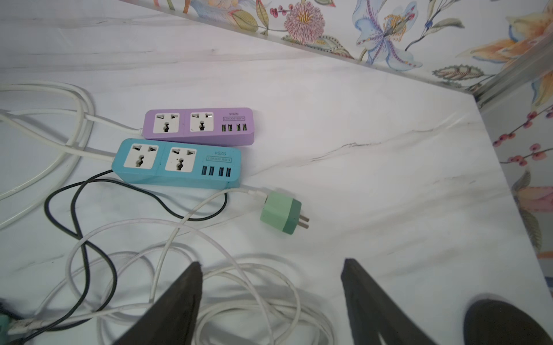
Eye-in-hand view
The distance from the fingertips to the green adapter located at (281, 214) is 15.2cm.
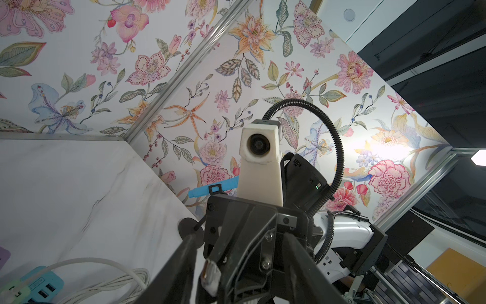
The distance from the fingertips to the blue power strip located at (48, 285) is 35.3cm.
